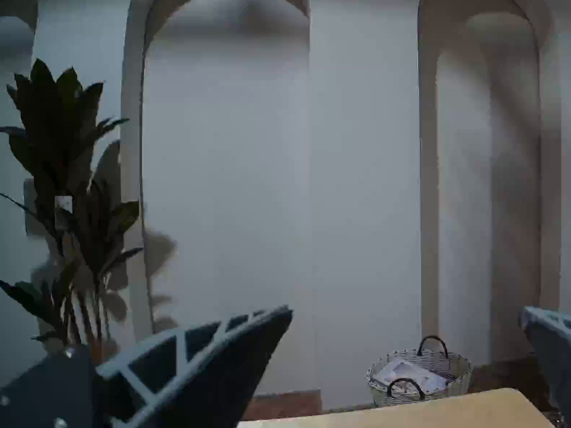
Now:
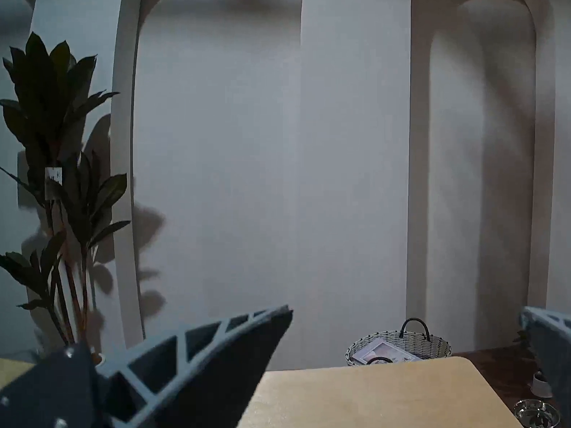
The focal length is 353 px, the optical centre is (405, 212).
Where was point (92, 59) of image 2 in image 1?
[100, 85]
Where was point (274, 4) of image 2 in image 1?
[281, 26]
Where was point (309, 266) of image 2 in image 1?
[325, 287]
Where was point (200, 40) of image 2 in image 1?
[208, 63]
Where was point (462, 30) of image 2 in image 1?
[466, 47]
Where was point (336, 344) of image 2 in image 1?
[352, 365]
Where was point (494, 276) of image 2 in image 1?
[506, 289]
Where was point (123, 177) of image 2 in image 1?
[134, 205]
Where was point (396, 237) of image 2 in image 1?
[409, 255]
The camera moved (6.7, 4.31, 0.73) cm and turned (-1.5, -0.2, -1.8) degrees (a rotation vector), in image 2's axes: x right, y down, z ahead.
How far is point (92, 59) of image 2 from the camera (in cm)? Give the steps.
In image 1: (100, 85)
Lens distortion: too large to triangulate
Estimated depth ~ 109.2 cm
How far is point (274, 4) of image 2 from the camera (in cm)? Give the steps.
In image 1: (281, 26)
Lens distortion: too large to triangulate
Estimated depth ~ 162.3 cm
